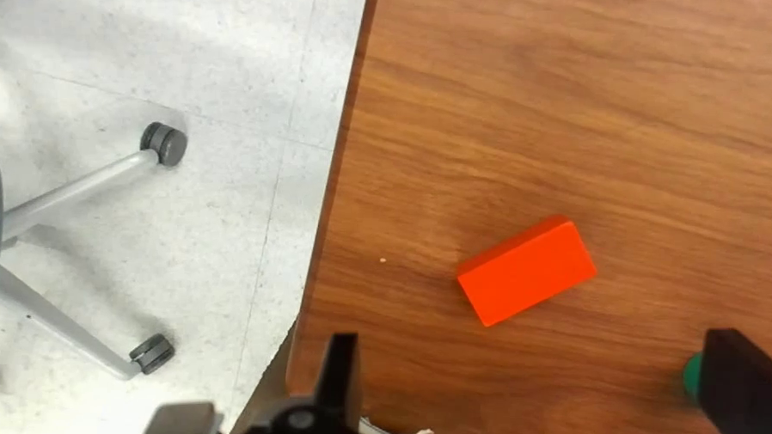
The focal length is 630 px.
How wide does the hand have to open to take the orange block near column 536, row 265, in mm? about 34 mm
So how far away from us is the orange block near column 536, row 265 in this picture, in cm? about 30.4 cm
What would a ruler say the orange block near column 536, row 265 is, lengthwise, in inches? about 2.4 in
